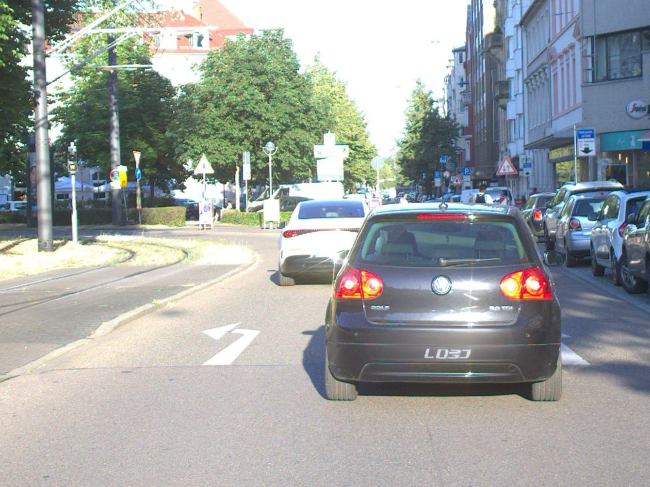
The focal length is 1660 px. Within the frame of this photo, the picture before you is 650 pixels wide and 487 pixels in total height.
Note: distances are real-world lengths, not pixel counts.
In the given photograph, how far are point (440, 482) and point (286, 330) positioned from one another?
10.0m

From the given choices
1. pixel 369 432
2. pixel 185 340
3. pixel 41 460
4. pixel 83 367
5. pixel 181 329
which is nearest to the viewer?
pixel 41 460

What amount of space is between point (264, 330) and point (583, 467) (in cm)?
983

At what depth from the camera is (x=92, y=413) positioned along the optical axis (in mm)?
12004

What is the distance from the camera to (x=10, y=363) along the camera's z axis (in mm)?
15707

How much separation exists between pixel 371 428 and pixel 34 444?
89.7 inches

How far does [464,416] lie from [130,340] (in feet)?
22.8

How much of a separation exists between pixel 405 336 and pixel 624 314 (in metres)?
10.9

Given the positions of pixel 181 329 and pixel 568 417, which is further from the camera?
pixel 181 329

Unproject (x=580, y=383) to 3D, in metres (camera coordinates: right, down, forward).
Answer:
(2.10, 1.14, 13.64)

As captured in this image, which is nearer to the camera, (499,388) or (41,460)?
(41,460)

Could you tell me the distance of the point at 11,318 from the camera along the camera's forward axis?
20.5 meters

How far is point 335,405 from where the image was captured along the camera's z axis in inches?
465

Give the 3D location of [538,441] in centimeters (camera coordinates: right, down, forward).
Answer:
(135, 125, 1056)

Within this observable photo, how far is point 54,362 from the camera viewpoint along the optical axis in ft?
52.1

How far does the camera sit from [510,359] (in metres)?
11.2

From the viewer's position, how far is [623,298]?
24.8 m

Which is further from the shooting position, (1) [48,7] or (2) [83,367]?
(1) [48,7]

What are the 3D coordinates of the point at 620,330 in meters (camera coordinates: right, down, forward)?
(3.40, 0.99, 19.17)

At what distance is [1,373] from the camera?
14941 mm

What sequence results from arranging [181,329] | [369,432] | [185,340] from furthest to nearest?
1. [181,329]
2. [185,340]
3. [369,432]

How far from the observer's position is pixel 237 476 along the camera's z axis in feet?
30.2

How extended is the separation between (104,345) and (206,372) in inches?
128
